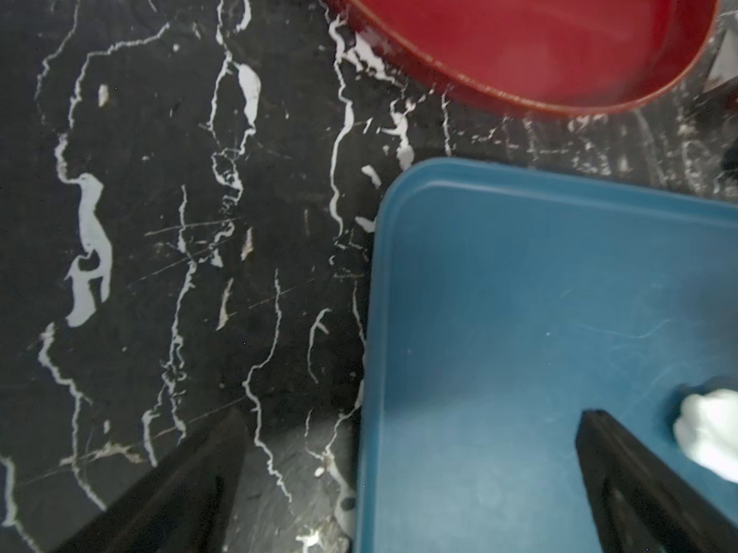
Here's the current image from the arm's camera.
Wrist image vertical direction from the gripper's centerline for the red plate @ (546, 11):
Up
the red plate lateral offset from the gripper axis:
Right 8.0cm
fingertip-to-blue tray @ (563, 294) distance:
11.8cm
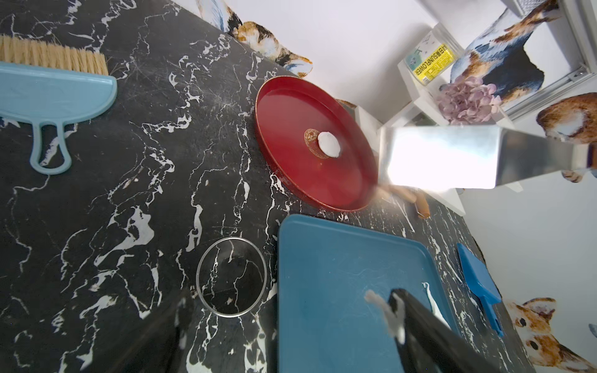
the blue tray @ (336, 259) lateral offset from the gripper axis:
Right 6.9cm
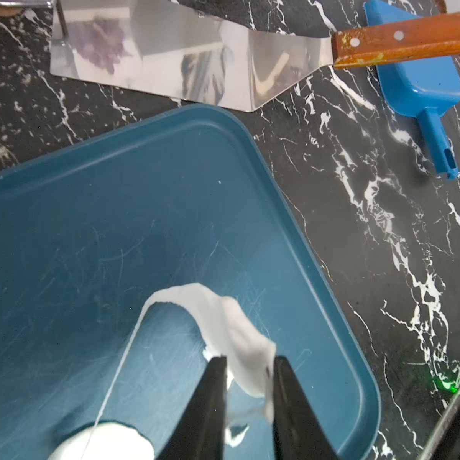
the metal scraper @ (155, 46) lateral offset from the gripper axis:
Left 6.6cm
